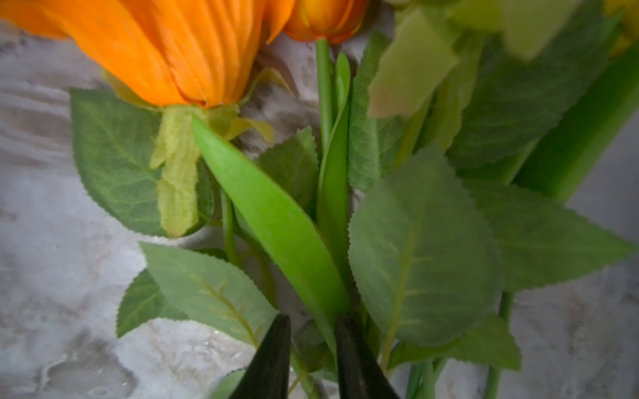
Do I correct left or right to get aligned with the orange rose seen at (166, 45)? Left
vertical offset, wrist-cam image, gripper line to the orange rose seen at (166, 45) 0.095 meters up
How far ahead, along the approach direction, is the orange rose seen at (166, 45) from the gripper fingers? 0.005 meters
